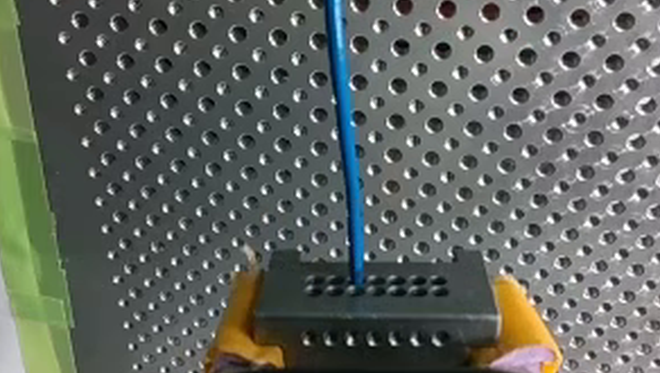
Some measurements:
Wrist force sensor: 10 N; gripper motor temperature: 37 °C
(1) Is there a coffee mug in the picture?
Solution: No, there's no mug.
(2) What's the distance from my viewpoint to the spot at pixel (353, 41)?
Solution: About 33.4 cm
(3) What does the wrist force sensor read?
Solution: The wrist force sensor reads 10 N.
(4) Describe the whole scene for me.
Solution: A dark block with rows of small holes is held between two orange-yellow gripper fingers at the bottom of the view. A blue wire runs from the block up past the top of the picture. Behind it is a shiny grey metal surface full of round holes, with green tape along the left side.
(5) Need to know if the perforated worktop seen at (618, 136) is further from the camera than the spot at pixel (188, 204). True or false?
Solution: False
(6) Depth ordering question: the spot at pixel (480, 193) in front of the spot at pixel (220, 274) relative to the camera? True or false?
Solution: True
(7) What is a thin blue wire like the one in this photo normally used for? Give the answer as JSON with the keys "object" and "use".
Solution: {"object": "blue wire", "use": "carrying electrical power or signals"}
